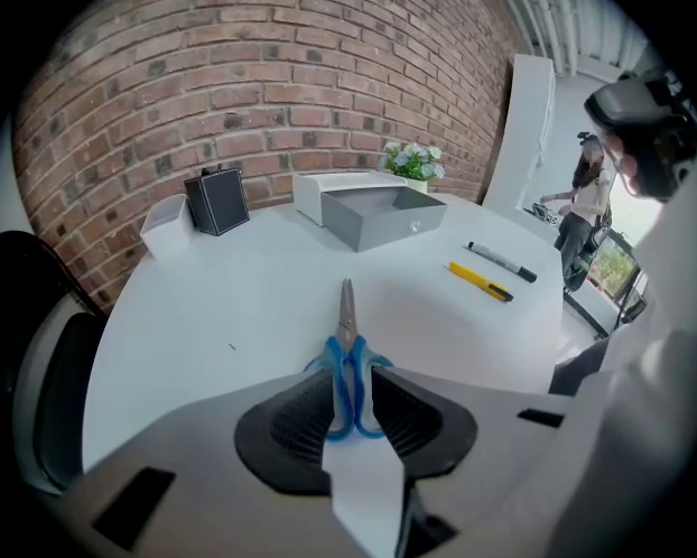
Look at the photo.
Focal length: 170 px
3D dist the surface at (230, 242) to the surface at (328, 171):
35.5 cm.
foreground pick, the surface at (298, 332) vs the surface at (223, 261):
The surface at (298, 332).
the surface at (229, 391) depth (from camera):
10.1 cm.
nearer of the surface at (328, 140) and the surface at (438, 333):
The surface at (438, 333).
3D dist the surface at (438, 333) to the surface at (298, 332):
13.6 cm.
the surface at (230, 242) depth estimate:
26.9 cm.
